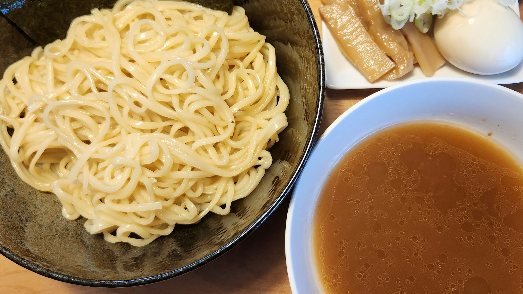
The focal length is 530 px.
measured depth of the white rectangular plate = 32.0 centimeters
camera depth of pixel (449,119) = 30.2 centimeters
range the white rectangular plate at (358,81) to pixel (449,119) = 5.7 centimeters
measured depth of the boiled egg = 30.2 centimeters
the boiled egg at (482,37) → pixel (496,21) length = 1.3 centimeters
